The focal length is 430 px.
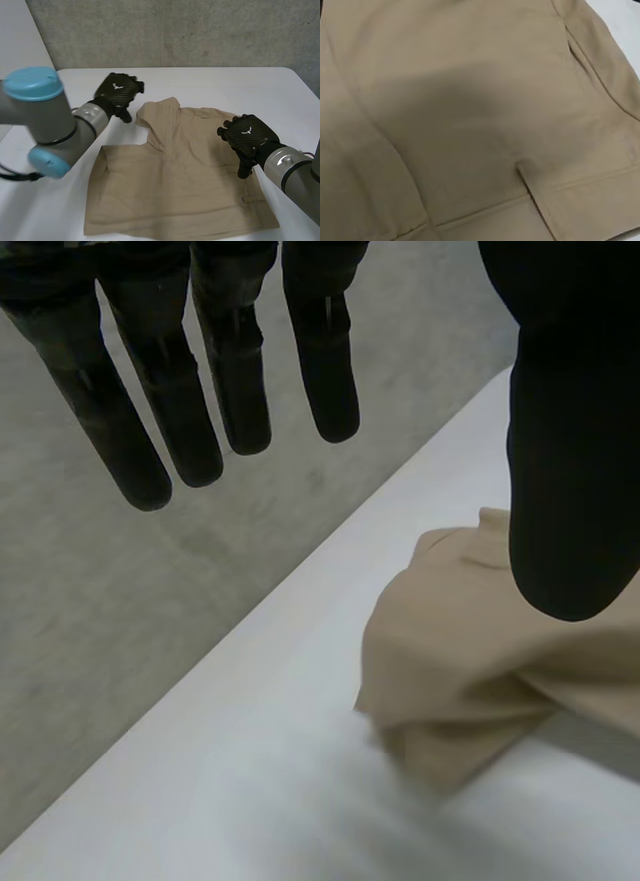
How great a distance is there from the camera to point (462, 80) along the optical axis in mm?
274

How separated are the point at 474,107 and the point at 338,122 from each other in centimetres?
8.2

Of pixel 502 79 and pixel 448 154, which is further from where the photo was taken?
pixel 502 79

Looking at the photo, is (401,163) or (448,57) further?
(448,57)

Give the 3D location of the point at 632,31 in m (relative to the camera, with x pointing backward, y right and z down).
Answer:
(-0.514, 0.189, -0.111)

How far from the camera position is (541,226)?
0.813 feet

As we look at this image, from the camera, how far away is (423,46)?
275 mm

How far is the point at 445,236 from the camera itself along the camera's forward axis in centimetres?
21.9

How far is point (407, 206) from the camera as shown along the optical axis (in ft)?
0.703

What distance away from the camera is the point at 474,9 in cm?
31.4

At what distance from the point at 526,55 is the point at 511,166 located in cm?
9.4

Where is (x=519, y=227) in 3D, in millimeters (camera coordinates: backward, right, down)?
(-241, 23, 60)

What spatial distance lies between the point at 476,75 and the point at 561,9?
5.14 inches

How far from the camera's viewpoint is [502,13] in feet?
1.072

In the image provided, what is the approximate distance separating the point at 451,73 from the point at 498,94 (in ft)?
0.111

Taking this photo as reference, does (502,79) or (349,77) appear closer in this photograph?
(349,77)

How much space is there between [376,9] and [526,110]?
0.379 ft

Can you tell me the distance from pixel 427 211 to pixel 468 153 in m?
0.045

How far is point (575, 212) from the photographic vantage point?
0.867ft

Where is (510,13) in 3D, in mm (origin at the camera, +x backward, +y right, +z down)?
(-331, 24, -83)

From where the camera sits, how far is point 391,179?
0.712 feet
